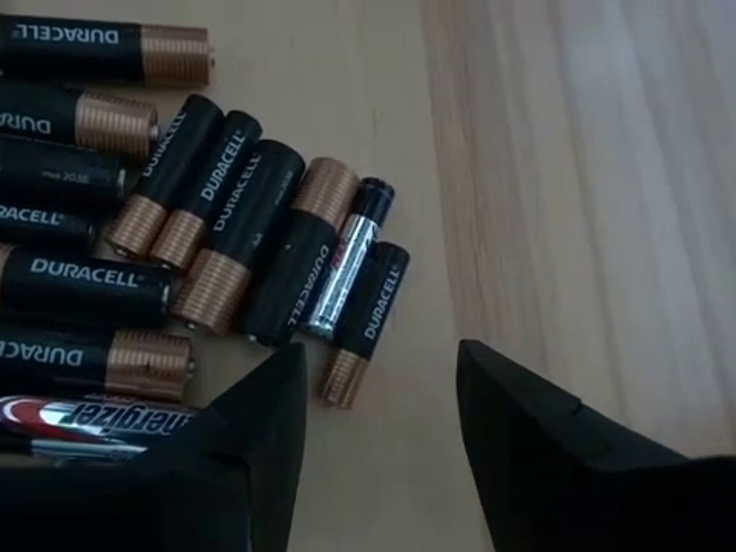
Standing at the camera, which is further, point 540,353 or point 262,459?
point 540,353

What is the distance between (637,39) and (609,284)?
0.307 feet

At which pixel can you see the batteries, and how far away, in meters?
(92, 262), 0.103 meters

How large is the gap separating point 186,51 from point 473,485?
132mm

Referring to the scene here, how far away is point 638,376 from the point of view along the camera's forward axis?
6.11 inches

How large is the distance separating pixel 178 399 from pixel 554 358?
0.103 metres

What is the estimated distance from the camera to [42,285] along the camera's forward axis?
0.323 feet

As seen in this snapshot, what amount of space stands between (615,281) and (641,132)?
5.5 cm

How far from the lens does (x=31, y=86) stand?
106mm

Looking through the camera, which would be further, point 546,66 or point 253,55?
point 546,66

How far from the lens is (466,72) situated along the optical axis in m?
0.159

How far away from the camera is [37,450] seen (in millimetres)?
95

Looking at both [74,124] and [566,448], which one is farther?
[74,124]

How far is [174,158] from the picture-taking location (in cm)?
11.6

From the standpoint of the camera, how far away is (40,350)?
0.314ft

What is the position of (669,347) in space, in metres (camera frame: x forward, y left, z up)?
(0.161, -0.092, -0.022)

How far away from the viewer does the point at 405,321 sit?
0.442ft

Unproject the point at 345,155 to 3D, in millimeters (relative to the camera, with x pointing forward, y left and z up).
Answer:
(140, 7, 34)
